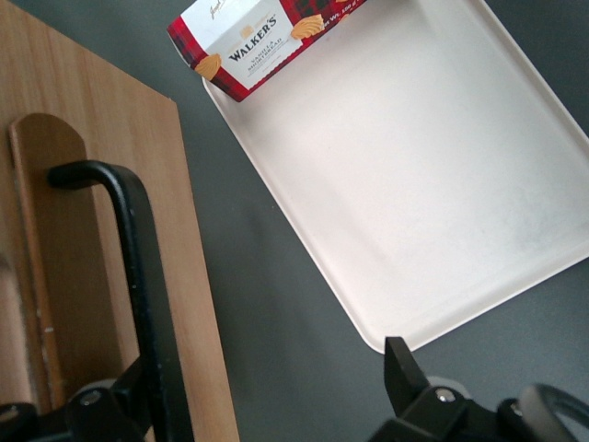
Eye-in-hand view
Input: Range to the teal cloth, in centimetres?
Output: No teal cloth in view
